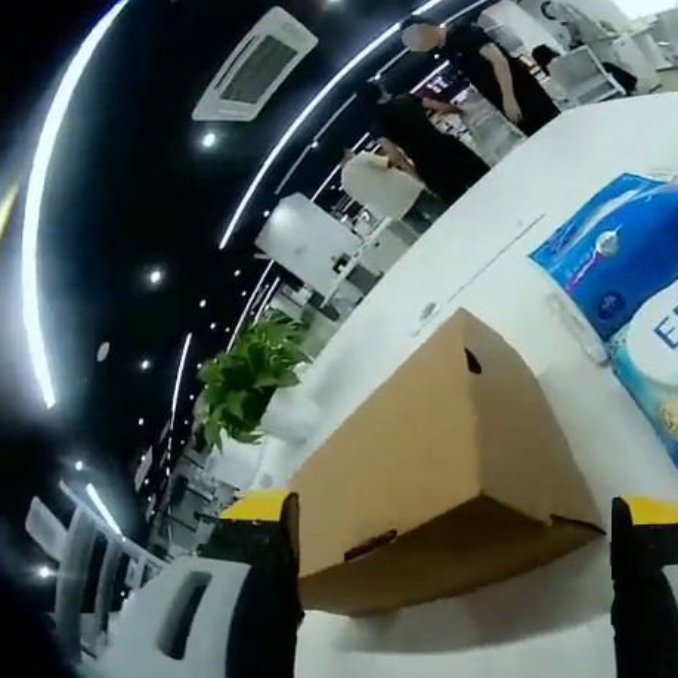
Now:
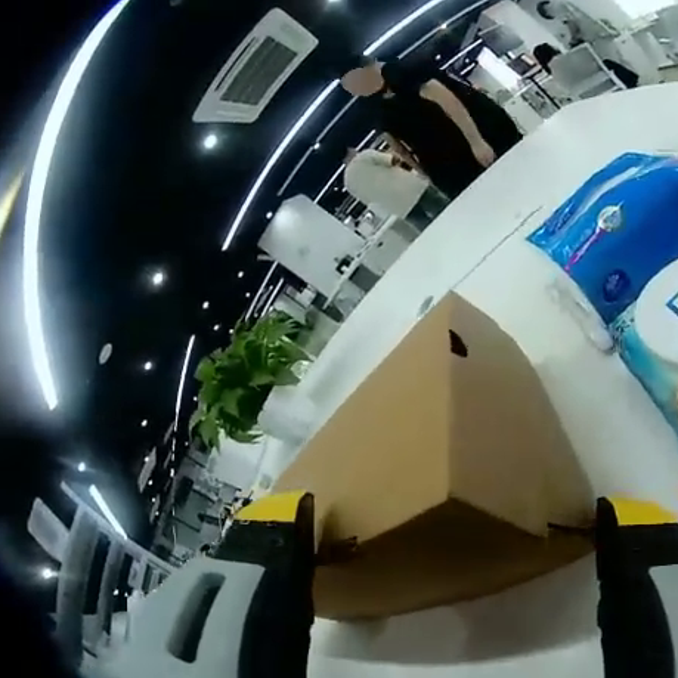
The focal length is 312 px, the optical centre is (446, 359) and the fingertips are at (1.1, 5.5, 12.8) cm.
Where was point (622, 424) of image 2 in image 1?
[615, 431]
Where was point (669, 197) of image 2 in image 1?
[664, 223]
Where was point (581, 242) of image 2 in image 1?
[580, 265]
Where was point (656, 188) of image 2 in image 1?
[651, 214]
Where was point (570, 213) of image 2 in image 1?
[571, 234]
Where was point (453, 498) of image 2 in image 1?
[484, 495]
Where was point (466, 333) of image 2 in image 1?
[478, 350]
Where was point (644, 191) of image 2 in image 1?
[640, 217]
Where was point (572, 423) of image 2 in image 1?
[572, 430]
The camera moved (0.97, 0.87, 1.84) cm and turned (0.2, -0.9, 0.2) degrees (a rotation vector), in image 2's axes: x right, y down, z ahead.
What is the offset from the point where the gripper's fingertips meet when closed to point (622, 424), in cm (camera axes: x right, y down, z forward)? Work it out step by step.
Match in image 1: (615, 431)
Lens distortion: too large to triangulate
Estimated depth ≈ 15.1 cm
Right of the camera ≈ 9.8 cm
Down from the camera ≈ 3.6 cm
Offset = (right, down, depth) - fingertips = (9.8, 3.6, 15.1) - (1.1, 5.5, 12.8) = (8.7, -1.9, 2.3) cm
Between the fingers? no
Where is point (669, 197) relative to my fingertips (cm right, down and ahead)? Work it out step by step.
Match in image 1: (664, 223)
Lens distortion: too large to triangulate
Estimated depth ≈ 13.7 cm
Right of the camera ≈ 13.9 cm
Down from the camera ≈ -10.2 cm
Offset = (right, down, depth) - fingertips = (13.9, -10.2, 13.7) - (1.1, 5.5, 12.8) = (12.8, -15.7, 0.9) cm
Between the fingers? no
